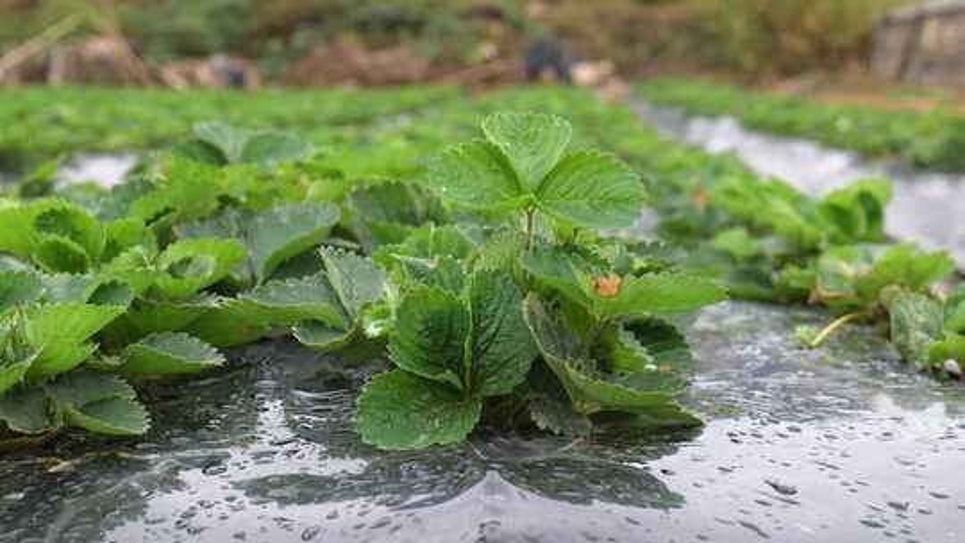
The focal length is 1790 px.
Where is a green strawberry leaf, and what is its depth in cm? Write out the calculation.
Pixel: (592, 379)
Edge pixels: (526, 320), (694, 424)
Size in pixels = √((694 − 526)² + (424 − 320)²) = 198 px
Actual size ≈ 10.6 cm
Depth = focal length × actual size / size in pixels = 1790 × 10.6 / 198 = 95.8 cm
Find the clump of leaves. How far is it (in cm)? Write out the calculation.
Pixel: (528, 299)
Edge pixels: (424, 445), (617, 163)
Size in pixels = √((617 − 424)² + (445 − 163)²) = 342 px
Actual size ≈ 18.7 cm
Depth = focal length × actual size / size in pixels = 1790 × 18.7 / 342 = 97.9 cm
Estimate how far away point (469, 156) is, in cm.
98.7
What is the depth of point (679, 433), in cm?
101.6
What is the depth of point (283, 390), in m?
1.09
